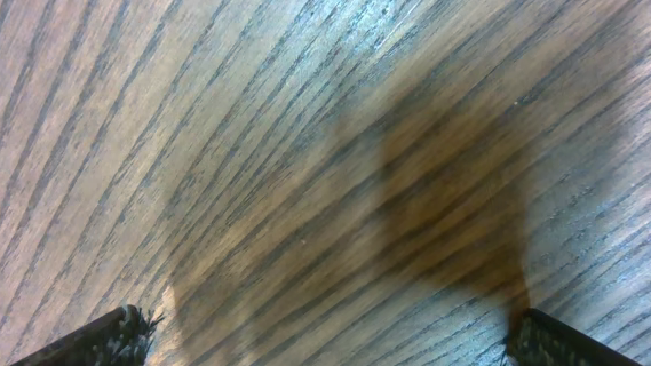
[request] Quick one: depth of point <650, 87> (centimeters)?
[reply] 7.6 centimetres
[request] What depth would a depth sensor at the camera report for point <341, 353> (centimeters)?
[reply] 10.8 centimetres
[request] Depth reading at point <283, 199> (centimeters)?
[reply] 10.0 centimetres
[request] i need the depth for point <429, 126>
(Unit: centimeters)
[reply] 8.8 centimetres
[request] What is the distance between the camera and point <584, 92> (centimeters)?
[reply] 7.9 centimetres
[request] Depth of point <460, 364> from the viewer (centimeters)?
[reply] 10.1 centimetres
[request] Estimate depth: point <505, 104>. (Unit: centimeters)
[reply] 8.3 centimetres
